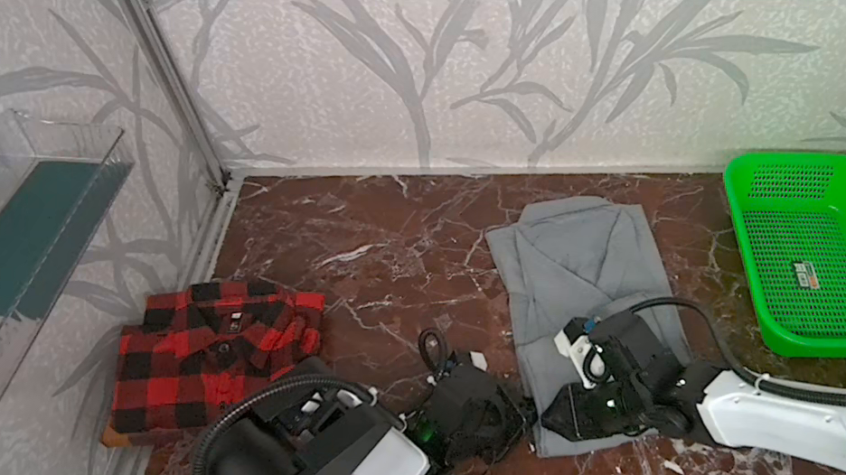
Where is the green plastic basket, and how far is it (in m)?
(838, 265), 1.111 m
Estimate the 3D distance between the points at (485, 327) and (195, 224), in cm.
59.6
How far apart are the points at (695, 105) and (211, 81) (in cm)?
84.1
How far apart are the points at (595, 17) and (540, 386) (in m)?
0.576
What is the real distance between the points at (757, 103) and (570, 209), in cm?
38.4
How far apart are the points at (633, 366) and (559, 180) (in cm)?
57.0
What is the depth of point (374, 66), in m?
1.111
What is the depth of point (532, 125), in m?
1.220
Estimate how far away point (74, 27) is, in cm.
89.1
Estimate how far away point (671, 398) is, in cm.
66.7
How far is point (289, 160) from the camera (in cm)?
127.4
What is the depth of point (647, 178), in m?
1.263
